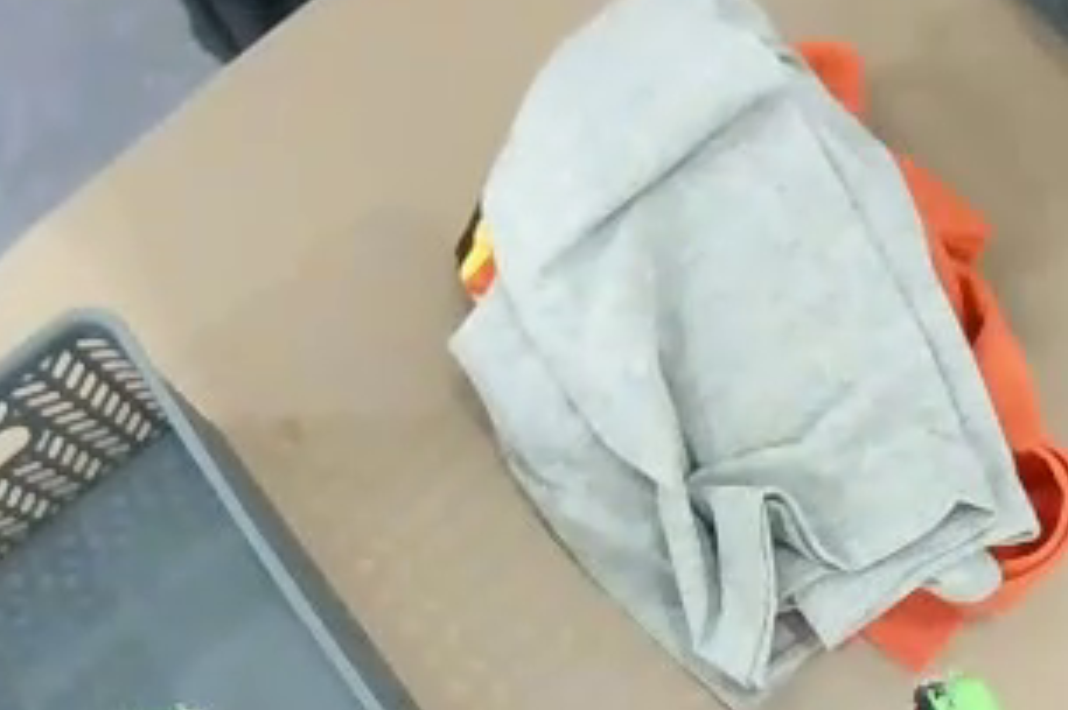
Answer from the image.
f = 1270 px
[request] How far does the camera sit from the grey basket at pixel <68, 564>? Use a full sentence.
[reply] The camera sees the grey basket at pixel <68, 564> at a depth of 58.7 cm.
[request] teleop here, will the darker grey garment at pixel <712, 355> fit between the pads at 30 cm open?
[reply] Yes
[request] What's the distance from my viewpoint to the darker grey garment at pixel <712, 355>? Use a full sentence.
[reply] In camera coordinates, the darker grey garment at pixel <712, 355> has a depth of 49.6 cm.
